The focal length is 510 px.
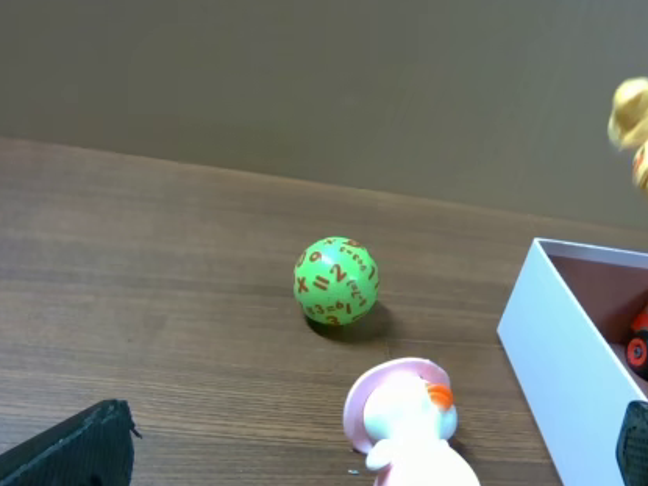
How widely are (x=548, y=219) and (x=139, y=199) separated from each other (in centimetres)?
48.1

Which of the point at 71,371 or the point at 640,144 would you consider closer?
the point at 640,144

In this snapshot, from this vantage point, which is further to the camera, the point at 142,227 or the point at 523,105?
the point at 523,105

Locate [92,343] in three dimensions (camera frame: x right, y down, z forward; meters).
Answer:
(-0.146, 0.064, 0.340)

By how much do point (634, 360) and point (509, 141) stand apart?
29.6 centimetres

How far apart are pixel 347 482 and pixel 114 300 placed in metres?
0.21

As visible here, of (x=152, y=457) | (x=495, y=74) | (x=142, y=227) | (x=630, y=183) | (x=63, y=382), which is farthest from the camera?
(x=630, y=183)

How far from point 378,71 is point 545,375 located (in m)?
0.36

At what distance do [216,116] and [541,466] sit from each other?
0.47m

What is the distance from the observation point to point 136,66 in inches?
21.64

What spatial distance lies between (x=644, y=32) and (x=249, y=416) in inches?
21.91

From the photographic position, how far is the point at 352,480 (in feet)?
0.90

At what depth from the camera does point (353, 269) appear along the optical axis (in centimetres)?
35.6

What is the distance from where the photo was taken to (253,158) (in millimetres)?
601

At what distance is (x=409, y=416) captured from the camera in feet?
0.87

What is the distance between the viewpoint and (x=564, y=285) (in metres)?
0.31

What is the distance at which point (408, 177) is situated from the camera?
2.004 ft

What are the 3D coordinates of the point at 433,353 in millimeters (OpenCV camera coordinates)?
(83, 83, 374)

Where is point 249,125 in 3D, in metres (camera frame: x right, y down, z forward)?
(-0.082, -0.131, 0.581)

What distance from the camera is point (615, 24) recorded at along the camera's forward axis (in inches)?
20.19

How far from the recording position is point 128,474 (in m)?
0.10

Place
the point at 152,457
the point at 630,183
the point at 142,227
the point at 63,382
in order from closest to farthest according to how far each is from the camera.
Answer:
the point at 152,457 < the point at 63,382 < the point at 142,227 < the point at 630,183

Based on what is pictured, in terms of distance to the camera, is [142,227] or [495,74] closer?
[142,227]
